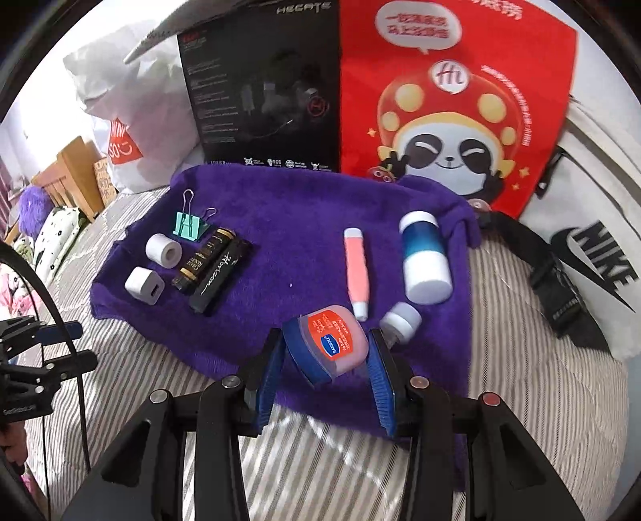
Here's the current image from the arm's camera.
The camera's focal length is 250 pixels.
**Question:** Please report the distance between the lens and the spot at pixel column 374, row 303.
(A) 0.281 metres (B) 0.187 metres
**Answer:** (B)

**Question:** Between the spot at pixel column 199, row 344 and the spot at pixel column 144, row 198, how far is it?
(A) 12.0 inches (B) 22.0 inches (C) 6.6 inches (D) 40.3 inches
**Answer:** (A)

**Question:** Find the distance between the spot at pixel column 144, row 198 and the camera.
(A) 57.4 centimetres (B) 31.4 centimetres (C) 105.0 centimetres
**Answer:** (B)

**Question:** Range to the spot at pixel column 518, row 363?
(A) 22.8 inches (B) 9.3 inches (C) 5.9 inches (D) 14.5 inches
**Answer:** (C)

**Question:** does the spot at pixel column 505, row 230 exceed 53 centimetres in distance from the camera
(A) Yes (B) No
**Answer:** (B)

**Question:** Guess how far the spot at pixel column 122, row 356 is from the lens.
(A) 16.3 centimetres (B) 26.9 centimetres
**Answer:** (A)

